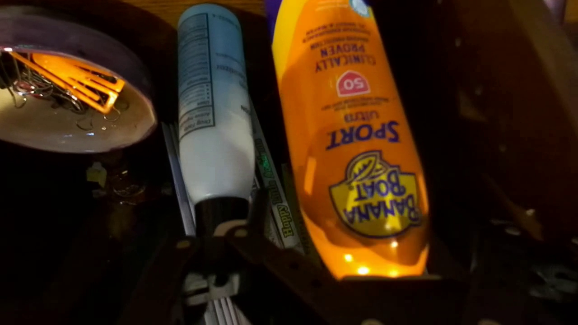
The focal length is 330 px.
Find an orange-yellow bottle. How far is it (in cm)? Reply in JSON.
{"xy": [360, 183], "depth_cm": 12.8}
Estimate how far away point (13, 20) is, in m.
0.161
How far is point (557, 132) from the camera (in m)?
0.127
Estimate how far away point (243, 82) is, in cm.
18.9
